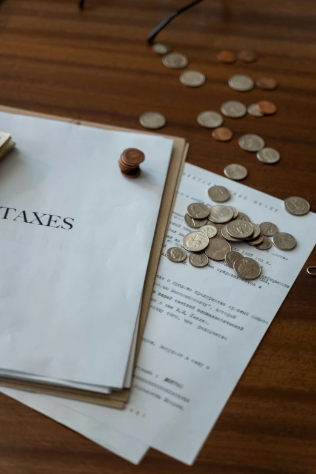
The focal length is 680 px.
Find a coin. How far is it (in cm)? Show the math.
Location: (247, 268)
Edges: (233, 263), (260, 273)
Apparent size = √((260 − 233)² + (273 − 263)²) = 29 px
Actual size ≈ 2.3 cm
Depth = focal length × actual size ÷ apparent size = 680 × 2.3 ÷ 29 = 53.9 cm
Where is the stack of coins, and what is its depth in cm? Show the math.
Location: (131, 162)
Edges: (128, 177), (134, 148)
Apparent size = √((134 − 128)² + (177 − 148)²) = 30 px
Actual size ≈ 2.6 cm
Depth = focal length × actual size ÷ apparent size = 680 × 2.6 ÷ 30 = 58.9 cm
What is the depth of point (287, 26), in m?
0.75
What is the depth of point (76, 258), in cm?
55.3
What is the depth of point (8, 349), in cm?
50.7
